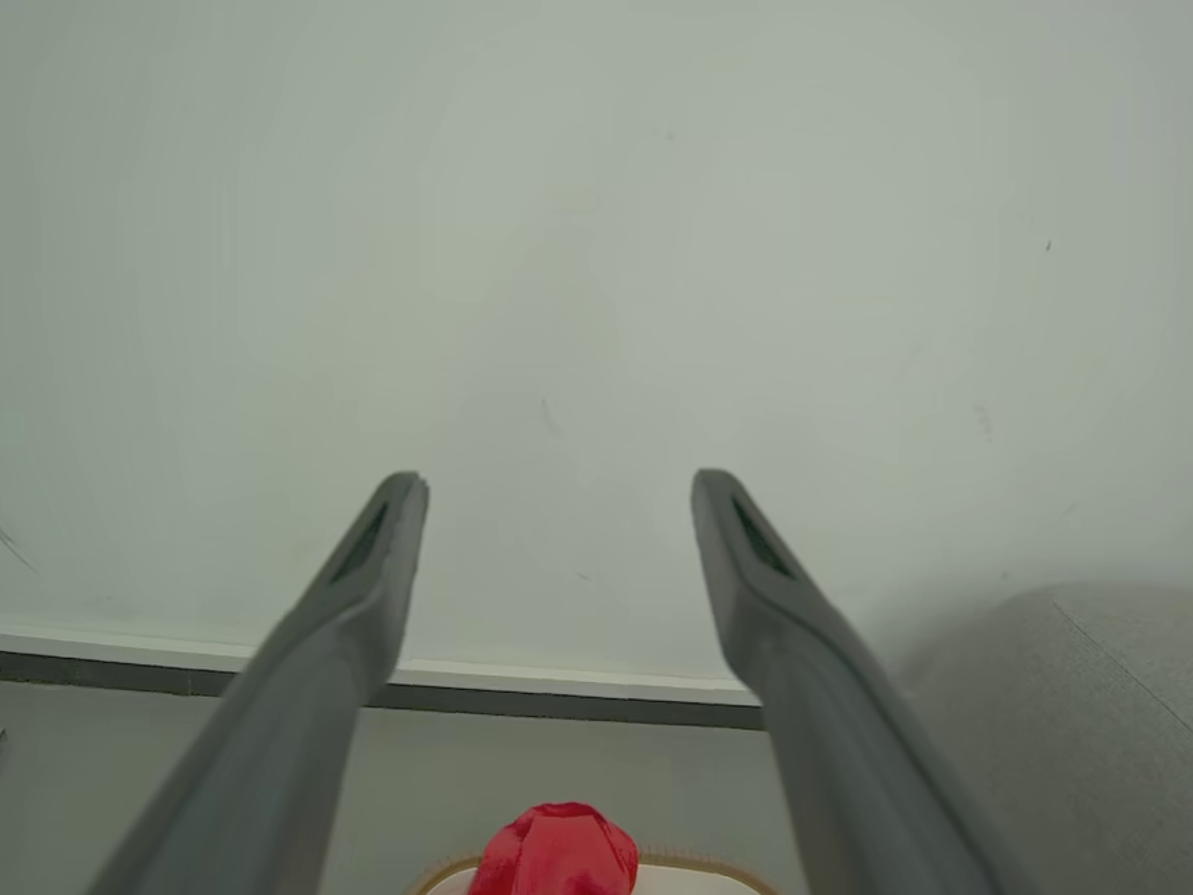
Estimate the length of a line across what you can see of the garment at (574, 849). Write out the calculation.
True span ≈ 10.9 cm
Opposite edges: (485, 849), (635, 849)
Span in pixels = 635 − 485 = 150 px
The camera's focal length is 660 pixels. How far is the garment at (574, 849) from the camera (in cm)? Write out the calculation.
Depth = focal length × true span / span in pixels = 660 × 10.9 / 150 = 48.0 cm
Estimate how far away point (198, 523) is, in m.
0.609
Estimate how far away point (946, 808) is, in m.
0.055
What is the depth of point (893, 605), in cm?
74.4
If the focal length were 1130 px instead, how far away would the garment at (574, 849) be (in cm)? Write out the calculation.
Depth = focal length × true span / span in pixels = 1130 × 10.9 / 150 = 82.1 cm
